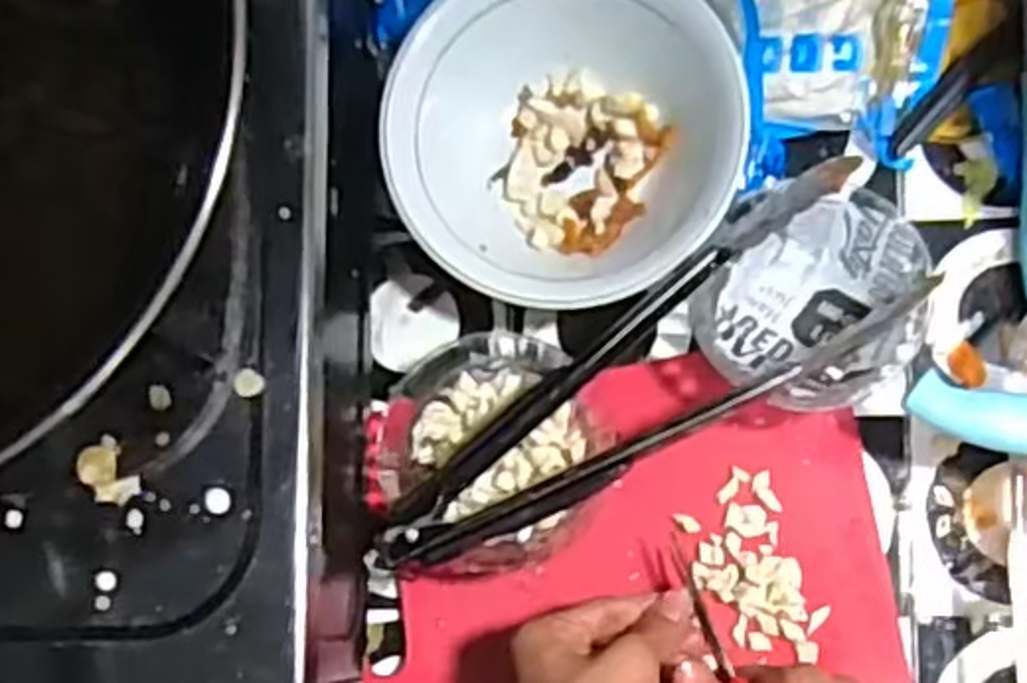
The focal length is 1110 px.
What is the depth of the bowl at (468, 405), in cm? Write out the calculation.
Opposite edges: (488, 332), (488, 572)
True size ≈ 11.4 cm
Apparent size = 572 - 332 = 240 px
Depth = focal length × true size / apparent size = 1110 × 11.4 / 240 = 52.7 cm
